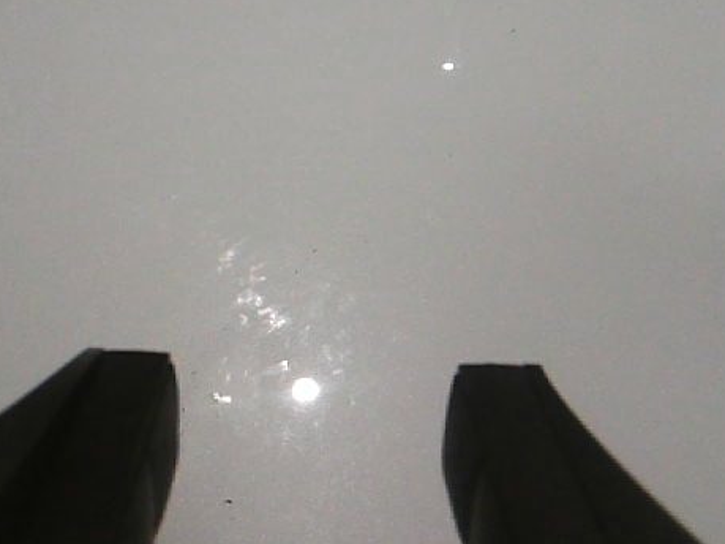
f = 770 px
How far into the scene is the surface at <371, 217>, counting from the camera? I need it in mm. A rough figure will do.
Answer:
458 millimetres
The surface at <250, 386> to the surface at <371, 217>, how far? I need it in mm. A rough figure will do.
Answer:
130 millimetres
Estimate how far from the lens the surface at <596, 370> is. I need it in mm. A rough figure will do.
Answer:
391 millimetres
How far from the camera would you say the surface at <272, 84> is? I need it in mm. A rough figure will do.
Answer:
540 millimetres
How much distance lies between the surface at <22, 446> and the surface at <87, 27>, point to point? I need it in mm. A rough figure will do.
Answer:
574 millimetres
